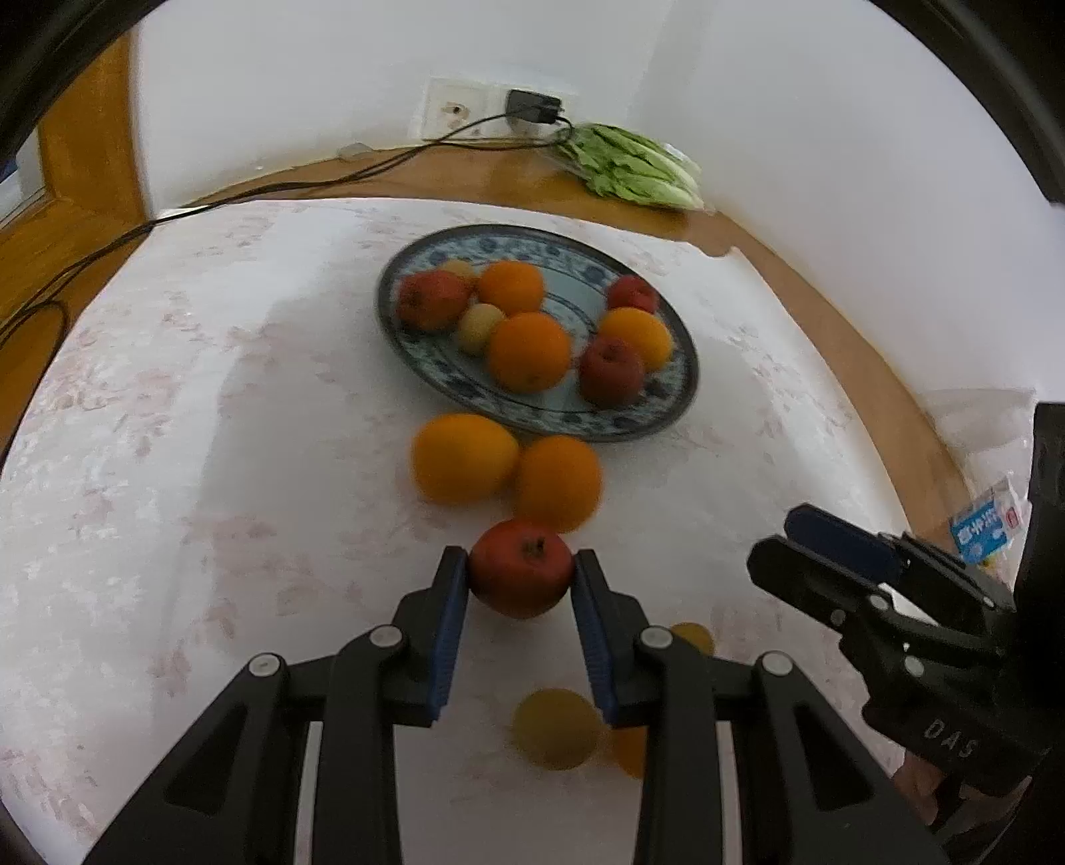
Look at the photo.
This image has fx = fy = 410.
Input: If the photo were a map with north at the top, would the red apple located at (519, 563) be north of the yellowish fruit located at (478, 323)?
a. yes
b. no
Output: b
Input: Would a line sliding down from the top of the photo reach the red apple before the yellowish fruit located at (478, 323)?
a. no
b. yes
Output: a
